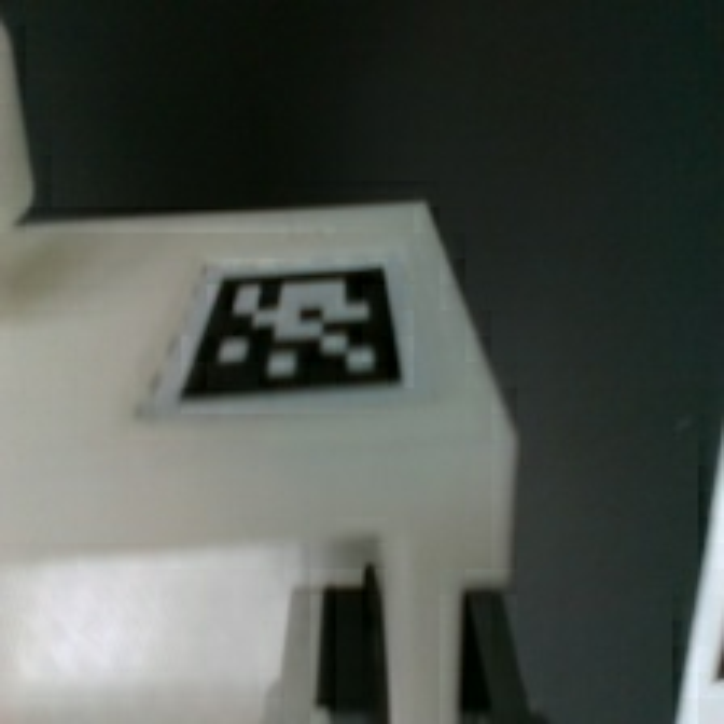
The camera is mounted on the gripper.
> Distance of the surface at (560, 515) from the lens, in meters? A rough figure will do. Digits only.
0.16
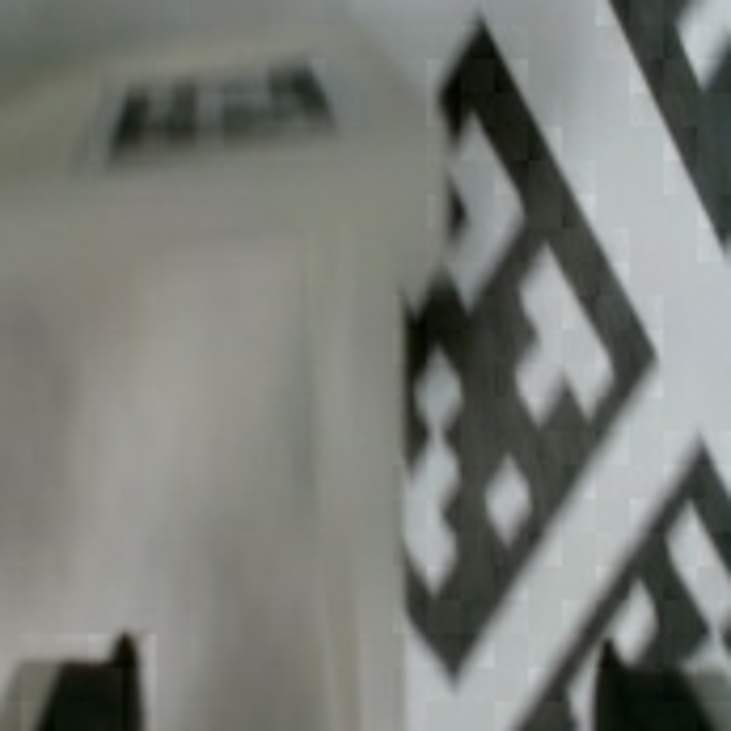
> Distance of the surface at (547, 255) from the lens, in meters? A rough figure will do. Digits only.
0.10
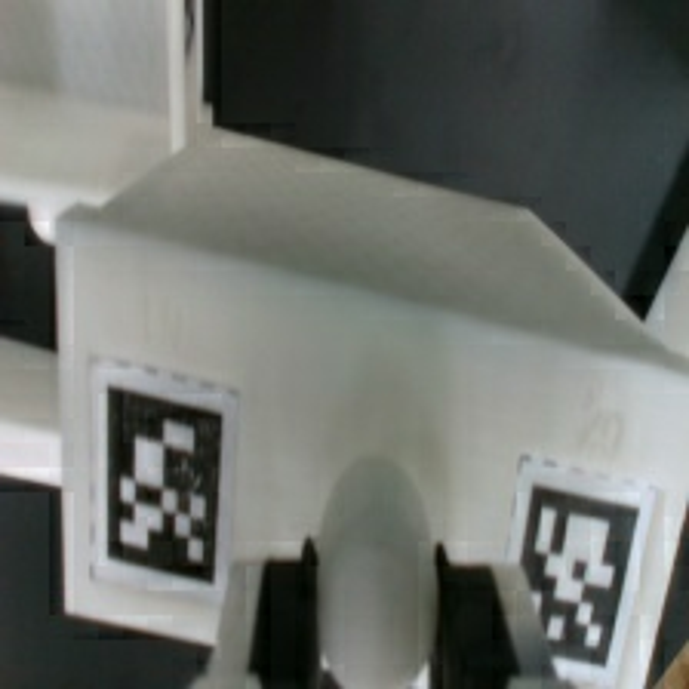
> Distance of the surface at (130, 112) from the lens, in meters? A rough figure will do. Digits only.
0.20
